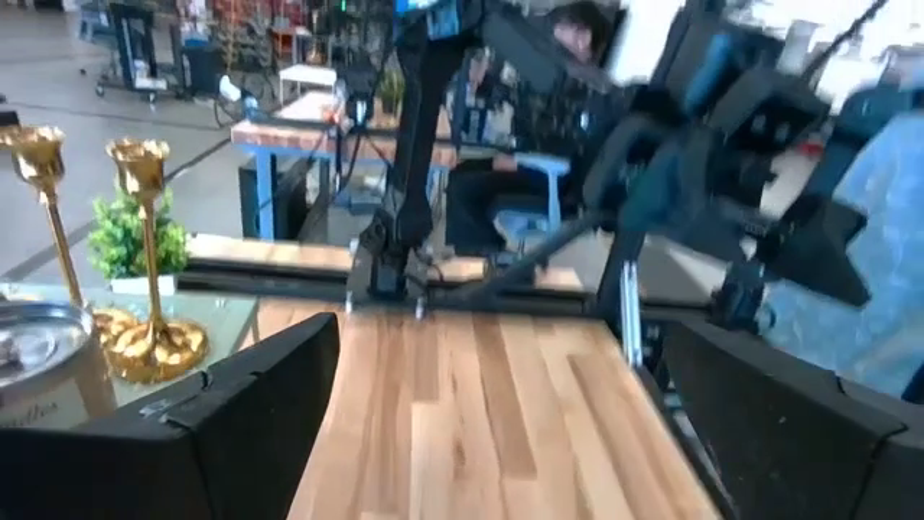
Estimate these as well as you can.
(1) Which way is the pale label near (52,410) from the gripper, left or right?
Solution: left
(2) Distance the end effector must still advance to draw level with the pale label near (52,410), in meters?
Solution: 0.085 m
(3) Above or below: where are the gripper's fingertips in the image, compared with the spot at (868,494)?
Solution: above
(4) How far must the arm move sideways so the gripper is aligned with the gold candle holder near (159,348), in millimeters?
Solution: left by 245 mm
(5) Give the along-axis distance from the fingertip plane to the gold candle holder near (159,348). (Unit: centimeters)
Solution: 21.4 cm
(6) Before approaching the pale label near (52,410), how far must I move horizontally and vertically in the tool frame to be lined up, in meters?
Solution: left by 0.206 m, then down by 0.085 m
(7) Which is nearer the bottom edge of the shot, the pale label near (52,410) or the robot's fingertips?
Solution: the pale label near (52,410)
